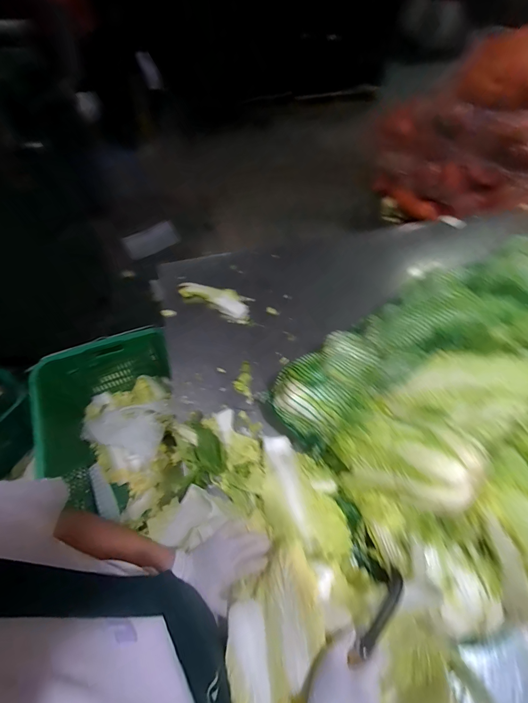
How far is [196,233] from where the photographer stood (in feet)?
7.574

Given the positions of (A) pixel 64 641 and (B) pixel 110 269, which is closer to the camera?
(A) pixel 64 641

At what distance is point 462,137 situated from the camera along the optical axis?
4.961 ft

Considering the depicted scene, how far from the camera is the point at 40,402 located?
0.980 metres

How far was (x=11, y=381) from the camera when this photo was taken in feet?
4.456

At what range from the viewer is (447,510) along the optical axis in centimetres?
45.1

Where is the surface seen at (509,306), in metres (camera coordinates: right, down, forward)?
(0.399, -0.074, 0.527)

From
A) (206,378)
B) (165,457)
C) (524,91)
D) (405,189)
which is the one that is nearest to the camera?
(206,378)

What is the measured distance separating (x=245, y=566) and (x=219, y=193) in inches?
86.91

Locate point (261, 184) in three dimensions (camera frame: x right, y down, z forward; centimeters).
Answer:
(-2.1, -117.4, 228.6)

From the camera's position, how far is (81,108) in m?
1.706

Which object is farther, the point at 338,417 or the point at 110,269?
the point at 110,269

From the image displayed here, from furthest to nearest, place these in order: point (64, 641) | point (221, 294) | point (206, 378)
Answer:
point (221, 294) > point (206, 378) > point (64, 641)

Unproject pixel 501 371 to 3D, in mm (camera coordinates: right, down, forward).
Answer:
(339, 28, 463)

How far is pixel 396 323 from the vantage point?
0.603m

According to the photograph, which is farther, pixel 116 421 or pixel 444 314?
pixel 116 421

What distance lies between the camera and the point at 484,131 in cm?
144.8

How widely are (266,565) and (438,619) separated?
0.235 meters

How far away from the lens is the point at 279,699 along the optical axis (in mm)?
407

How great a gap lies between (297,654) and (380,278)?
103.8 centimetres

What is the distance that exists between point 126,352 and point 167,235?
130.0 centimetres

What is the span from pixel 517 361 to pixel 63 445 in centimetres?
122.0

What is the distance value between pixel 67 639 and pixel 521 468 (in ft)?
1.865
